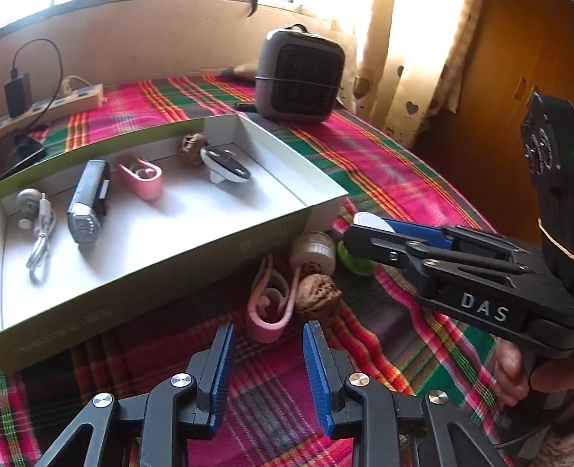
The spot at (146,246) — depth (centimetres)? I'd say 14.9 cm.
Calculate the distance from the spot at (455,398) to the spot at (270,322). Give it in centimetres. About 13.5 cm, straight-line.
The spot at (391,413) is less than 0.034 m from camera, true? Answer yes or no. No
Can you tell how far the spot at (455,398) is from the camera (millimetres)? 124 mm.
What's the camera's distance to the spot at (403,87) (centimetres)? I'd estimate 75.0 cm.
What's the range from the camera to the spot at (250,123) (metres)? Around 0.235 m.
